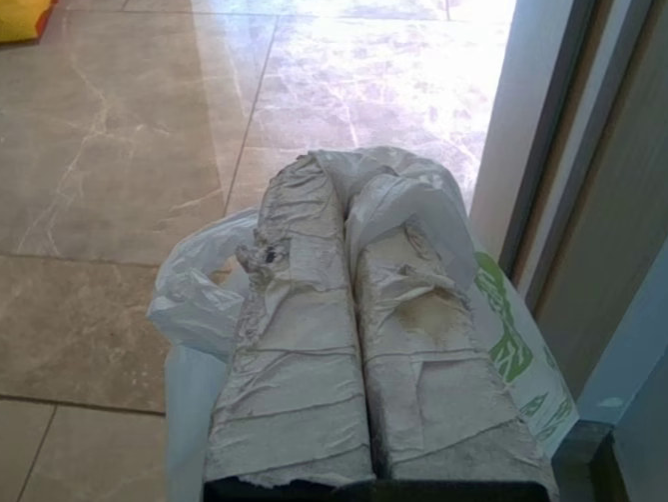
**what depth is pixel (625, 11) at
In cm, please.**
43.8 centimeters.

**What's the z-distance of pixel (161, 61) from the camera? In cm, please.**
143.5 centimeters.

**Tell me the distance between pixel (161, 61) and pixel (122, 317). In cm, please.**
72.0 centimeters.

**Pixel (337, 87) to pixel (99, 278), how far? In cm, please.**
65.6 centimeters.

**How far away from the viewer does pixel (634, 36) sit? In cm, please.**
44.6 centimeters.

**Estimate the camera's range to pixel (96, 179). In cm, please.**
116.2 centimeters.

